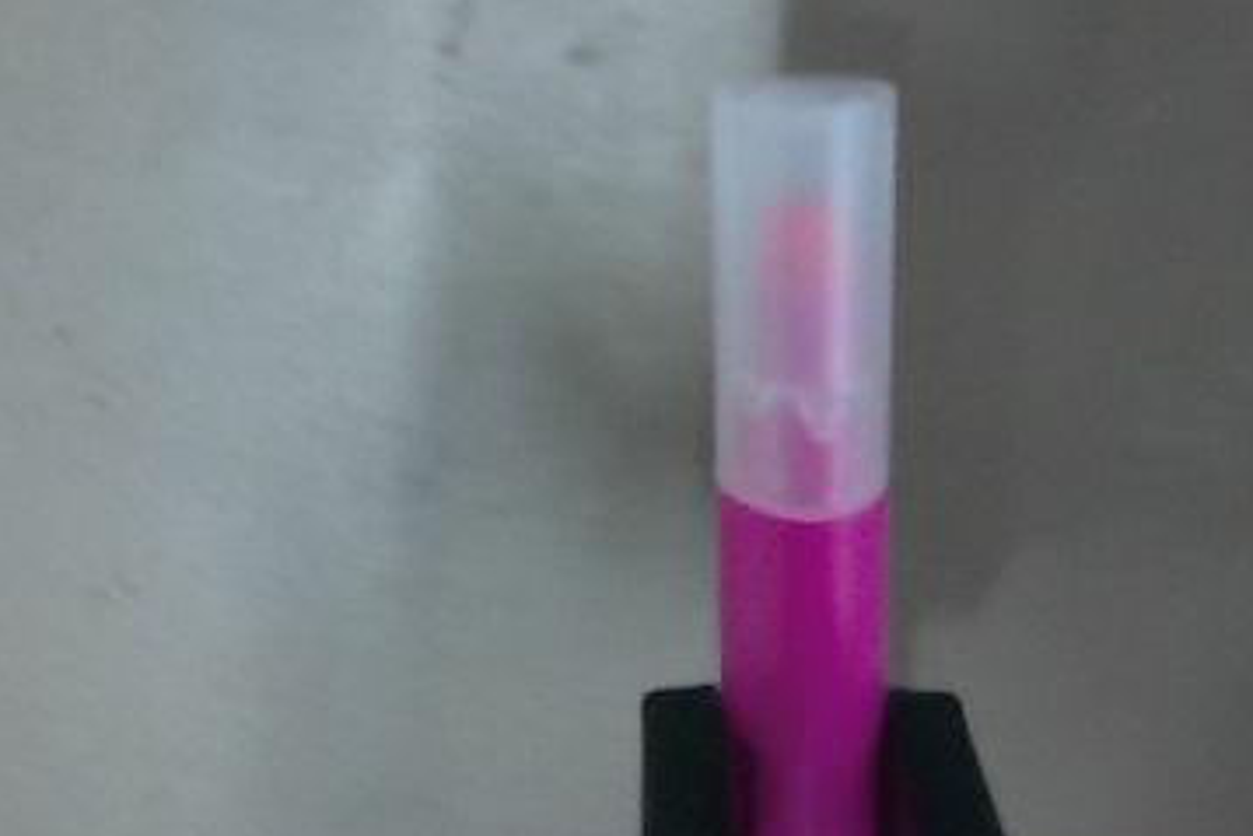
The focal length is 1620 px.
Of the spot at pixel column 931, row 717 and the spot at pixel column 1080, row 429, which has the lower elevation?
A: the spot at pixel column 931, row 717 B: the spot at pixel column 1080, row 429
B: the spot at pixel column 1080, row 429
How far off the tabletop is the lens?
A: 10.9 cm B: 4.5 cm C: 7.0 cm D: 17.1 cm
D: 17.1 cm
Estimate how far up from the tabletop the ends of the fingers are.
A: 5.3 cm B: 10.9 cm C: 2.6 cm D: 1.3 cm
C: 2.6 cm
